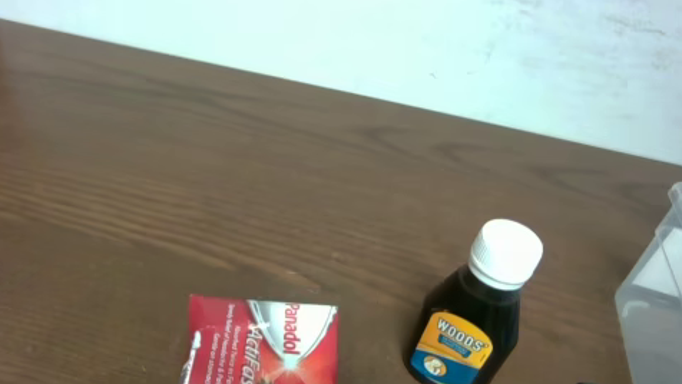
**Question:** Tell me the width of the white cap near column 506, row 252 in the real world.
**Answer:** roughly 3.0 centimeters

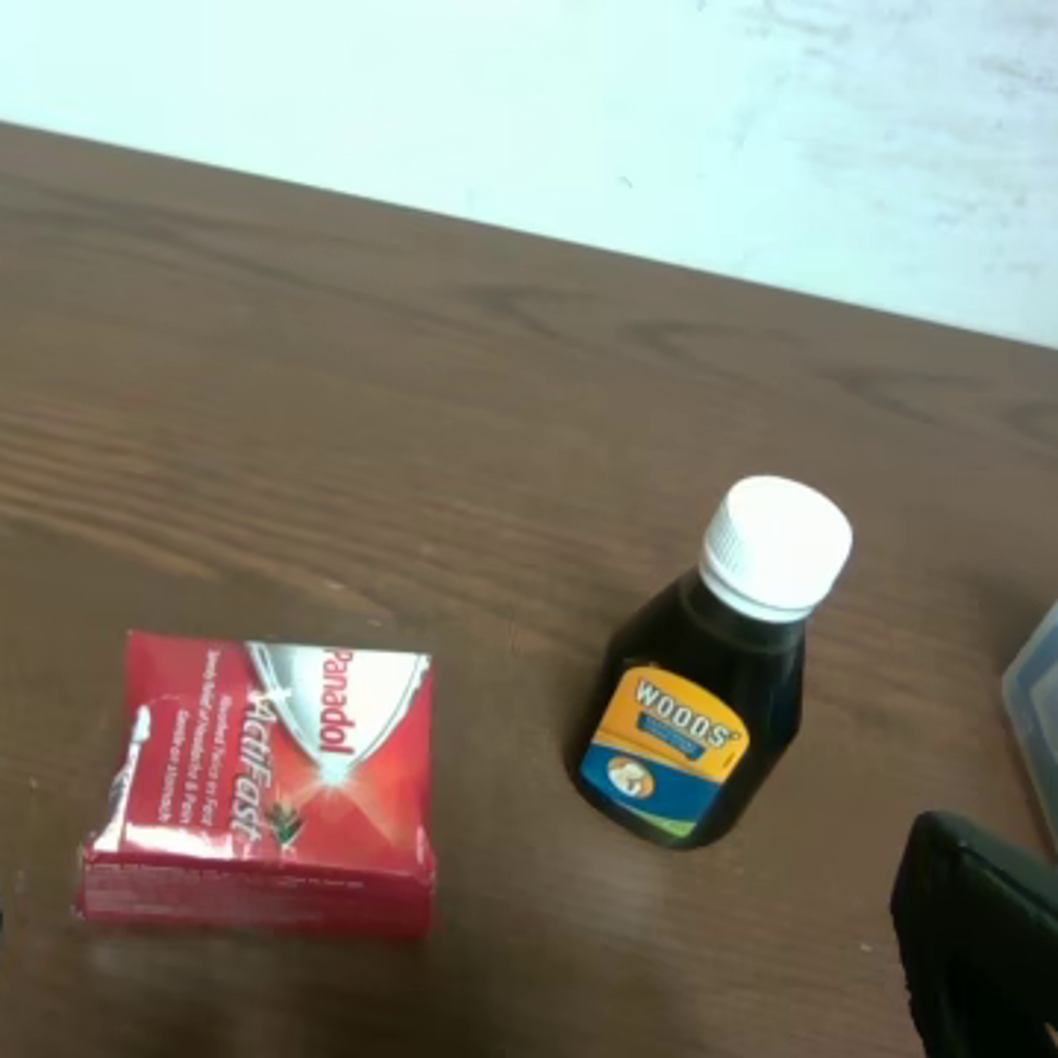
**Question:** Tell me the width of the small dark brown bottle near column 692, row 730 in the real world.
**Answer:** roughly 4.7 centimeters

